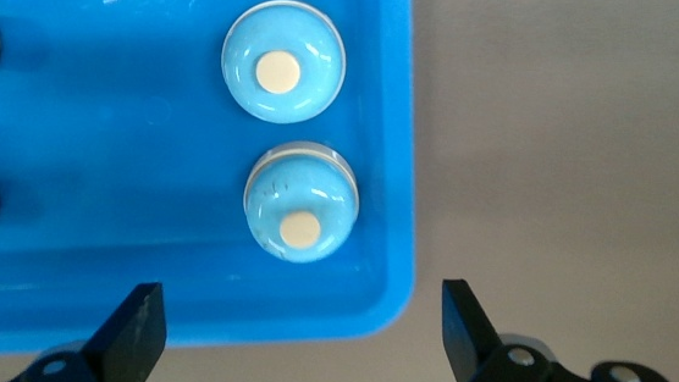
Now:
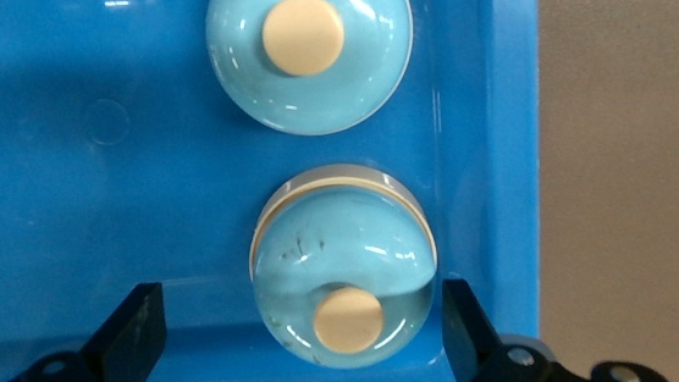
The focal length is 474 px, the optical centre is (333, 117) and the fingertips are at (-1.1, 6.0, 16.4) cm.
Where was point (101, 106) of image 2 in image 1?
[154, 100]
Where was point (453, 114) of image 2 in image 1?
[369, 112]
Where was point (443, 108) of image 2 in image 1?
[364, 106]
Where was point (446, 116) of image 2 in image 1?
[366, 113]
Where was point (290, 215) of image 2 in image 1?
[269, 170]
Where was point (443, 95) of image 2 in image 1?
[364, 100]
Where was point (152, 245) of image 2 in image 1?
[184, 188]
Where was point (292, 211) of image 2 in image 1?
[270, 168]
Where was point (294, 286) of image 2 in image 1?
[270, 211]
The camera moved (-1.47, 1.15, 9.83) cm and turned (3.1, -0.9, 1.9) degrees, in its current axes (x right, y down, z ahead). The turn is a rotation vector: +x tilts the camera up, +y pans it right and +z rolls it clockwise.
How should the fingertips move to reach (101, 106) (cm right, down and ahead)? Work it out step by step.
In image 1: (154, 100)
Lens distortion: small
With the camera's turn undone = (154, 100) rotated by (-3.1, 0.9, -1.9) degrees = (162, 131)
Disparity in x = 162 − 101 = 61 px
Pixels from centre = 162 − 333 = -171 px
Depth = (focal length × move right − pixels from centre × move ahead) ÷ disparity = (474 × (-1.47) − (-171) × 9.83) ÷ 61 = (-696.78 − (-1680.93)) ÷ 61 = 984.15 ÷ 61 = 16.1 cm
Right of the camera = (x − centre x) × depth ÷ focal length = (101 − 333) × 16.1 ÷ 474 = -7.9 cm
Down from the camera = (y − centre y) × depth ÷ focal length = (106 − 117) × 16.1 ÷ 474 = -0.4 cm
Offset = (right, down, depth) − fingertips = (-7.9, -0.4, 16.1) − (-1.1, 6.0, 16.4) = (-6.8, -6.4, -0.3) cm
Between the fingers? no
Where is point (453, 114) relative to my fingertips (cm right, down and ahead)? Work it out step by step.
In image 1: (369, 112)
Lens distortion: small
With the camera's turn undone = (369, 112) rotated by (-3.1, 0.9, -1.9) degrees = (377, 136)
Disparity in x = 377 − 453 = -76 px
Pixels from centre = 377 − 333 = 44 px
Depth = (focal length × move right − pixels from centre × move ahead) ÷ disparity = (474 × (-1.47) − 44 × 9.83) ÷ (-76) = (-696.78 − 432.52) ÷ (-76) = -1129.3 ÷ (-76) = 14.9 cm
Right of the camera = (x − centre x) × depth ÷ focal length = (453 − 333) × 14.9 ÷ 474 = 3.8 cm
Down from the camera = (y − centre y) × depth ÷ focal length = (114 − 117) × 14.9 ÷ 474 = -0.1 cm
Offset = (right, down, depth) − fingertips = (3.8, -0.1, 14.9) − (-1.1, 6.0, 16.4) = (4.9, -6.1, -1.5) cm
Between the fingers? no
